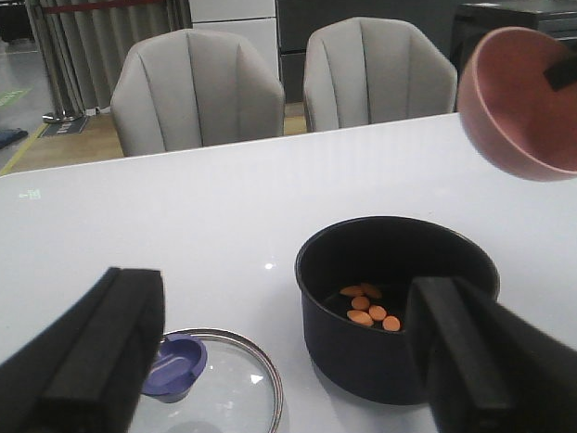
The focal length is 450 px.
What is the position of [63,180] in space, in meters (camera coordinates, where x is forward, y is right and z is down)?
(0.811, -0.400, -0.065)

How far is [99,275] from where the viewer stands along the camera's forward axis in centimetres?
56.1

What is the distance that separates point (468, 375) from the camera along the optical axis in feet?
0.27

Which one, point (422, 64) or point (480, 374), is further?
point (422, 64)

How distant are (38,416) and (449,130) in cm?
96.3

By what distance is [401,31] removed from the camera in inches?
54.23

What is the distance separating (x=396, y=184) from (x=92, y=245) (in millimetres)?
463

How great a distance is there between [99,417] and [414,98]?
1.45 m

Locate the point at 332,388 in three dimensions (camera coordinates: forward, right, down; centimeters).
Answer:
(40.0, 3.8, 14.7)

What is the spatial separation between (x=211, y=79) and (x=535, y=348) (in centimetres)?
136.0

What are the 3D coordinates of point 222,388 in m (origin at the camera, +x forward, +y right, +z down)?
(0.407, -0.058, 0.150)

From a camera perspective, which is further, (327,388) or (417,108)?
(417,108)

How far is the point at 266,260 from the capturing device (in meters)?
0.57

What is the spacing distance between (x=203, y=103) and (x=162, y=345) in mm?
1090

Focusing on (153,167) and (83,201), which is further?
(153,167)

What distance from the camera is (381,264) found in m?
0.49

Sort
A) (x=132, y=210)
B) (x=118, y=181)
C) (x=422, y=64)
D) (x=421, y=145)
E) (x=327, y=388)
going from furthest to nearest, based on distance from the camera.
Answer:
(x=422, y=64) > (x=421, y=145) > (x=118, y=181) > (x=132, y=210) > (x=327, y=388)

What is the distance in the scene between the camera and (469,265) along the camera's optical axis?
1.364 feet

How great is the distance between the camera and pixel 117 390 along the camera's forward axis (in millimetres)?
78

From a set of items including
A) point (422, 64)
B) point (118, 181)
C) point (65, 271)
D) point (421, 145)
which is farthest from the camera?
point (422, 64)

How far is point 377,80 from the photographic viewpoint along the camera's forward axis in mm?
1413

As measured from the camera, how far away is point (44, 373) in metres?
0.07

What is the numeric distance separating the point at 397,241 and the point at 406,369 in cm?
15.1
